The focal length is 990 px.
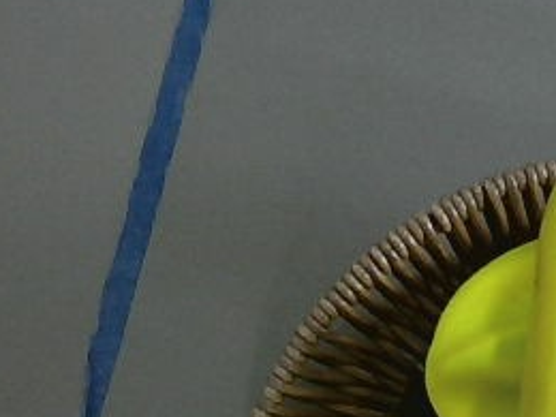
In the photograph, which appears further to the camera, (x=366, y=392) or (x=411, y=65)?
(x=411, y=65)

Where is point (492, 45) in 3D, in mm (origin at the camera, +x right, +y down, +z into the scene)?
(71, -54, 321)

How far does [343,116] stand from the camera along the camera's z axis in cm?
32.6

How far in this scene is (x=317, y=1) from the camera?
0.329m

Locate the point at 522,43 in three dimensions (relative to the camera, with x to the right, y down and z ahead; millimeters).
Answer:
(81, -55, 320)

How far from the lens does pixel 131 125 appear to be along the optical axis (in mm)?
335

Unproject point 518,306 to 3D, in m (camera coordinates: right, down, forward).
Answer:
(0.062, 0.026, 0.252)

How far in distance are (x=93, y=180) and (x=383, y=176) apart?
0.311ft

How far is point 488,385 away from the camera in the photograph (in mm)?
253

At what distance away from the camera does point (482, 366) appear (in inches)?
9.97

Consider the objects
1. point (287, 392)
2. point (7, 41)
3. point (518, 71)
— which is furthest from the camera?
point (7, 41)

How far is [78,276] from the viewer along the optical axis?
1.097ft

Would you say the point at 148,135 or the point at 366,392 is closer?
the point at 366,392

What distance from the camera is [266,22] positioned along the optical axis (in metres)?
0.331

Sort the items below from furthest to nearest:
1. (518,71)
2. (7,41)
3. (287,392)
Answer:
(7,41)
(518,71)
(287,392)

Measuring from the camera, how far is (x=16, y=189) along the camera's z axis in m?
0.338

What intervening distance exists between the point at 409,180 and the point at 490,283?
0.215 ft

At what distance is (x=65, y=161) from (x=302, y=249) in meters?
0.083

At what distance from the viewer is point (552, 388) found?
0.209m

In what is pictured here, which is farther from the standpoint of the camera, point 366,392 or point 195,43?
point 195,43

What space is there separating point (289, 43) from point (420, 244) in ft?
0.295

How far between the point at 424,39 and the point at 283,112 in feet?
0.172
